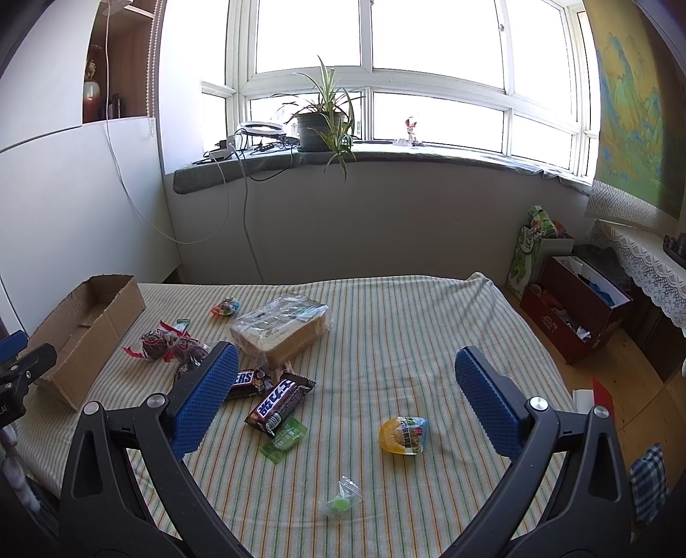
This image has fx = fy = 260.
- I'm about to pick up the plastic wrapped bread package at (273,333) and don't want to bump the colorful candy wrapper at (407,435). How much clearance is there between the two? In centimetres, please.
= 13.1
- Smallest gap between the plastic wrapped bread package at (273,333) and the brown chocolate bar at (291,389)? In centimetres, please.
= 1.9
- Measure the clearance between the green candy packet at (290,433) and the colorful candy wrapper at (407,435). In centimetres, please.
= 6.7
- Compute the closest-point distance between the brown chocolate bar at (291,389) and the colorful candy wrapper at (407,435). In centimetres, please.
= 8.1
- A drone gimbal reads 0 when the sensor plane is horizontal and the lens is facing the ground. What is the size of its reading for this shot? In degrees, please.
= 59
